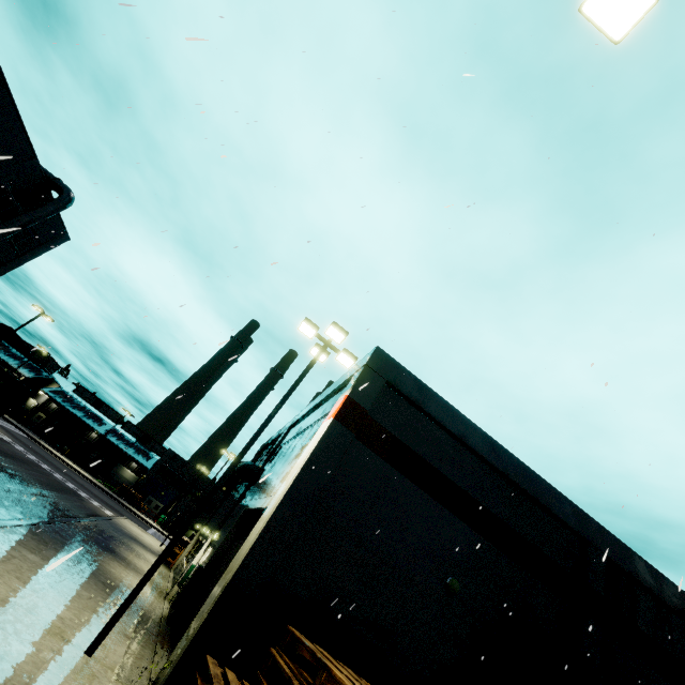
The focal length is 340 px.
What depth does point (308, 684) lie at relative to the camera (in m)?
2.68

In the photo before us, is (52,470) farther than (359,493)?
Yes

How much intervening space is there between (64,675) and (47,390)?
74.0 meters

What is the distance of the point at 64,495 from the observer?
80.9 ft

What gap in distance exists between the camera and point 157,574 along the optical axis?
2047 centimetres

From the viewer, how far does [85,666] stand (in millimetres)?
6742

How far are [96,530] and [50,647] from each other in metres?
15.8

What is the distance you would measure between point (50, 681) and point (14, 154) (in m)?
31.2

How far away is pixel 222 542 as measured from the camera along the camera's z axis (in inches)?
569

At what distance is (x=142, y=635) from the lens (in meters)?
10.6

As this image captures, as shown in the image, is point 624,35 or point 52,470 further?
point 52,470

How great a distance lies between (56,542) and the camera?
12531mm

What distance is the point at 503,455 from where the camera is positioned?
13320mm

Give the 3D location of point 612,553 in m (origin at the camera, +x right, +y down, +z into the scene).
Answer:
(10.57, 8.26, 13.39)

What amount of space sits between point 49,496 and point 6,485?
209 inches

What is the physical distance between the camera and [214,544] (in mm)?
16172

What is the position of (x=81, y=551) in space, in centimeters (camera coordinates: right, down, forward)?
(-1034, 830, 1359)

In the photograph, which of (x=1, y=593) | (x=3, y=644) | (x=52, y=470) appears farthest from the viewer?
(x=52, y=470)

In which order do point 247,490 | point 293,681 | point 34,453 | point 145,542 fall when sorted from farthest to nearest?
point 34,453
point 145,542
point 247,490
point 293,681

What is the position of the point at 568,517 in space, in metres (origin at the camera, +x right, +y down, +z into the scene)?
(8.79, 6.79, 13.30)

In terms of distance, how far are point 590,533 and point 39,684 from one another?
16.7m

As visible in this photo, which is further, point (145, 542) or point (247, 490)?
point (145, 542)

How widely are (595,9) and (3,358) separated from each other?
78.2 meters
